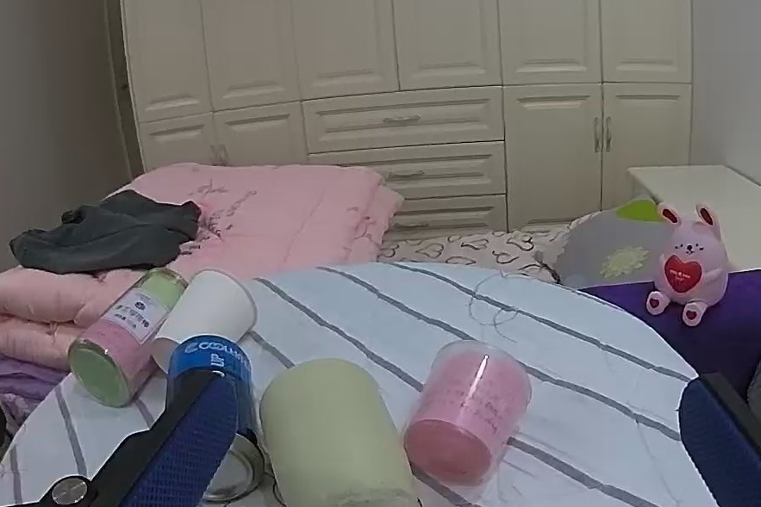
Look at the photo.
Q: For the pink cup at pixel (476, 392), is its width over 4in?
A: no
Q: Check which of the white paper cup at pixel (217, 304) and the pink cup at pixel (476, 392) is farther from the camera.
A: white paper cup
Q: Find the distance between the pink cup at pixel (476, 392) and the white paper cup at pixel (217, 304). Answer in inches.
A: 9.2
